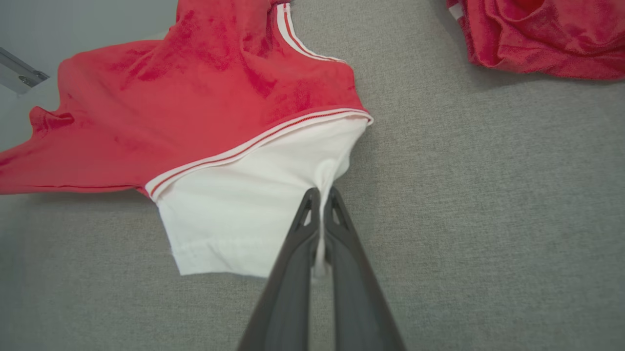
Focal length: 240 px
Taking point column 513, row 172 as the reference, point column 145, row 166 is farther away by 0.062 m.
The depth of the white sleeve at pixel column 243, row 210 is 0.151 m.
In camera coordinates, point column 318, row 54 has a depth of 0.242 m.
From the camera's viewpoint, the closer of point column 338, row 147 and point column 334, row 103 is point column 338, row 147.
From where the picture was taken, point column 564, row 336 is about 0.128 m away.
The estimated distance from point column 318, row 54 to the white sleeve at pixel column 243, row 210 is 0.177 m.
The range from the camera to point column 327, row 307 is 0.161 m.
